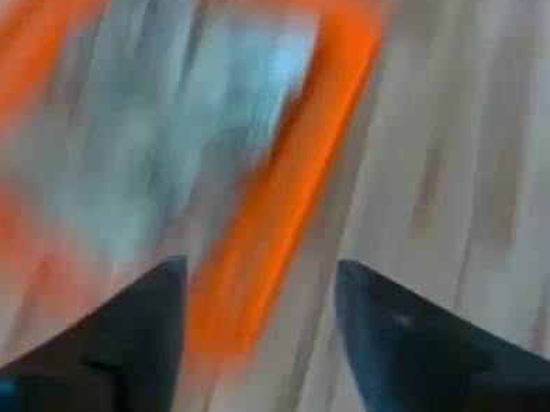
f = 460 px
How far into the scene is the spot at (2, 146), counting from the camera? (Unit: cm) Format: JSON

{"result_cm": 14.7}

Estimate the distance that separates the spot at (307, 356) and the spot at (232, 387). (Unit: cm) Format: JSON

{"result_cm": 4.2}

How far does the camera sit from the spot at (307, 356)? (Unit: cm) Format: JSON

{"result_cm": 22.6}

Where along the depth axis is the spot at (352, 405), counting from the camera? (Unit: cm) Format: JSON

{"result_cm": 23.5}

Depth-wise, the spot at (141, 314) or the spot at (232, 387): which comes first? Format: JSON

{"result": "spot at (141, 314)"}

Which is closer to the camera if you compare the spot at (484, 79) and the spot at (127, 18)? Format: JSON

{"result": "spot at (127, 18)"}

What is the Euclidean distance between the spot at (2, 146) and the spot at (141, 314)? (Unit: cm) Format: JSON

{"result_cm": 11.0}

